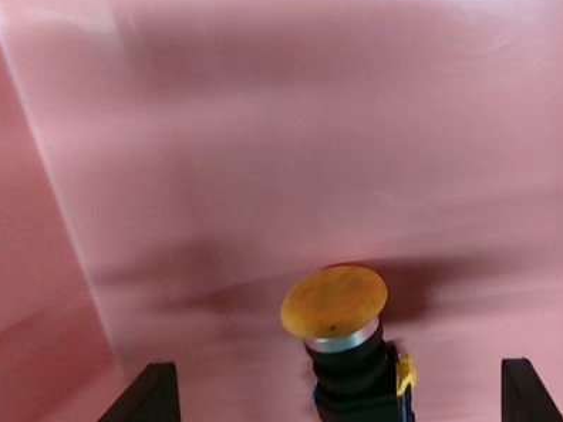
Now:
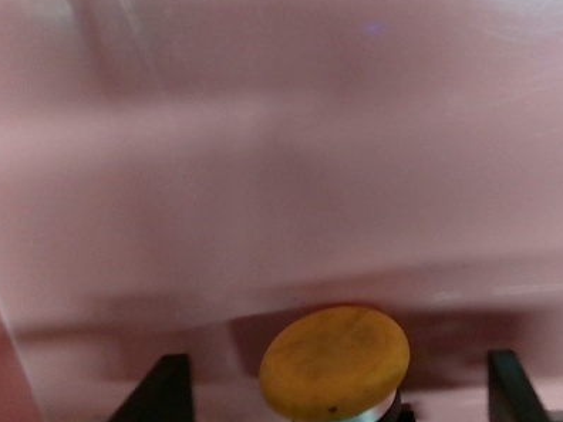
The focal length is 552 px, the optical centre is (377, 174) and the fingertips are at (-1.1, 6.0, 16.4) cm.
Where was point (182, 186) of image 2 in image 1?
[211, 163]
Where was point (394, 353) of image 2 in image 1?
[376, 292]
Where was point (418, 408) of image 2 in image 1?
[399, 344]
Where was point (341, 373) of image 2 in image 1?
[339, 305]
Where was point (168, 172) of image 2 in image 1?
[200, 152]
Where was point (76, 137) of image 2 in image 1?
[132, 127]
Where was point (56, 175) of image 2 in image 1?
[119, 156]
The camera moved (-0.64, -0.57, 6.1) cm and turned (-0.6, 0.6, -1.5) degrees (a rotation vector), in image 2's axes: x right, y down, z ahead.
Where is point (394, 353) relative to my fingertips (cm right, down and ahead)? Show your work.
Match in image 1: (376, 292)
Lens distortion: small
Corrected for the turn = (376, 292) rotated by (0.6, -0.6, 1.5) degrees = (367, 286)
Disparity in y = 286 - 353 = -67 px
Pixels from centre = 286 - 174 = 112 px
Depth = (focal length * move down - pixels from centre * move ahead) / disparity = (552 * (-0.57) - 112 * 6.1) / (-67) = (-314.64 - 683.2) / (-67) = -997.84 / (-67) = 14.9 cm
Right of the camera = (x - centre x) * depth / focal length = (394 - 377) * 14.9 / 552 = 0.5 cm
Down from the camera = (y - centre y) * depth / focal length = (353 - 174) * 14.9 / 552 = 4.8 cm
From the fingertips = (right, down, depth) - fingertips = (0.5, 4.8, 14.9) - (-1.1, 6.0, 16.4) = (1.6, -1.2, -1.5) cm
Between the fingers? maybe
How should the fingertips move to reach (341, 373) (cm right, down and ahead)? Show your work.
Match in image 1: (339, 305)
Lens distortion: small
Corrected for the turn = (339, 305) rotated by (0.6, -0.6, 1.5) degrees = (330, 298)
Disparity in y = 298 - 373 = -75 px
Pixels from centre = 298 - 174 = 124 px
Depth = (focal length * move down - pixels from centre * move ahead) / disparity = (552 * (-0.57) - 124 * 6.1) / (-75) = (-314.64 - 756.4) / (-75) = -1071.04 / (-75) = 14.3 cm
Right of the camera = (x - centre x) * depth / focal length = (341 - 377) * 14.3 / 552 = -0.9 cm
Down from the camera = (y - centre y) * depth / focal length = (373 - 174) * 14.3 / 552 = 5.2 cm
From the fingertips = (right, down, depth) - fingertips = (-0.9, 5.2, 14.3) - (-1.1, 6.0, 16.4) = (0.2, -0.8, -2.1) cm
Between the fingers? maybe
